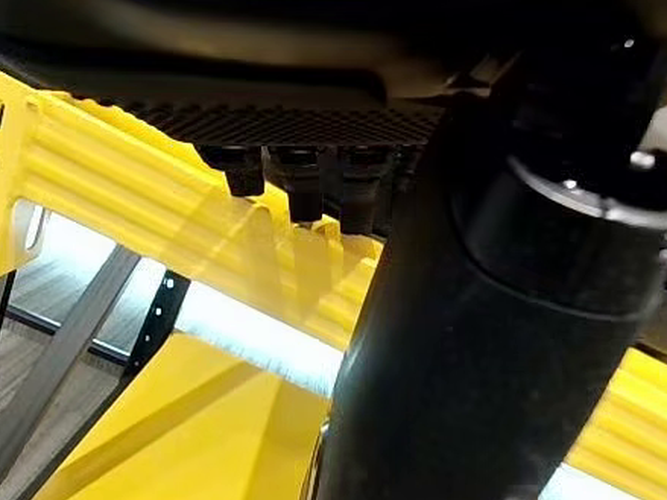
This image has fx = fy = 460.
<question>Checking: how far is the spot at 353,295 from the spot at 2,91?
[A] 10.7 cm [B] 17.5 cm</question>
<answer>B</answer>
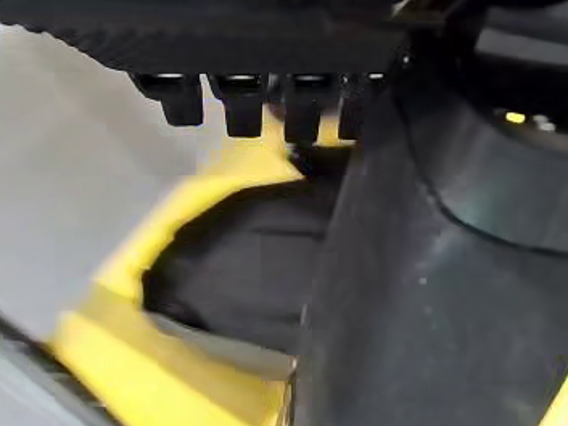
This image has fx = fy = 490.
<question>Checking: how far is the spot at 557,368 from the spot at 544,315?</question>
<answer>1.2 cm.</answer>
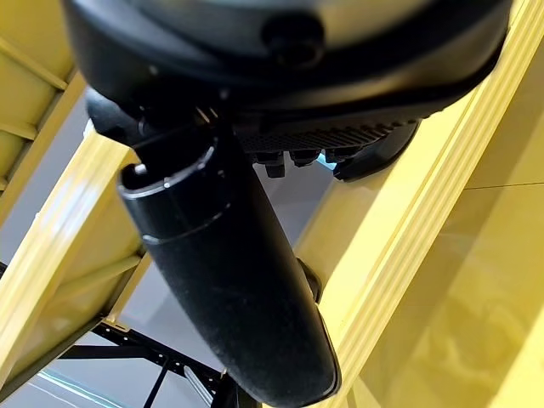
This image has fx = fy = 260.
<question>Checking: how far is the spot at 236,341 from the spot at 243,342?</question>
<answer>0.2 cm.</answer>
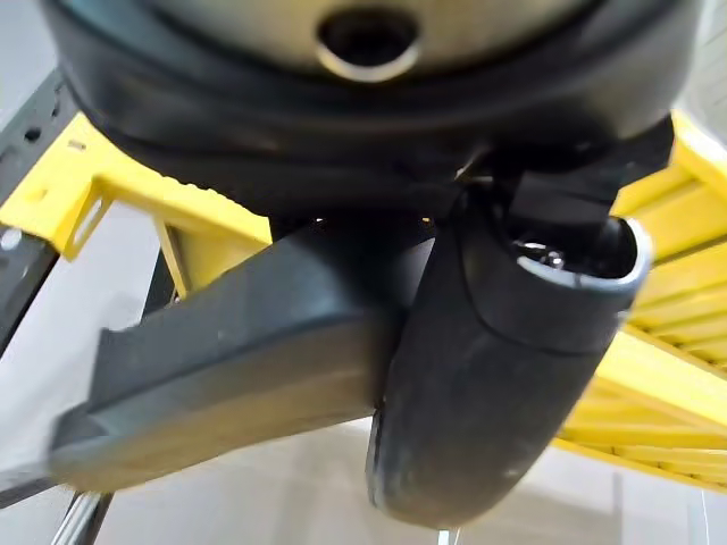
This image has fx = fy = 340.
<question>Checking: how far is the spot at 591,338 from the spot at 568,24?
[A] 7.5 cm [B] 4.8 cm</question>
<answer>B</answer>
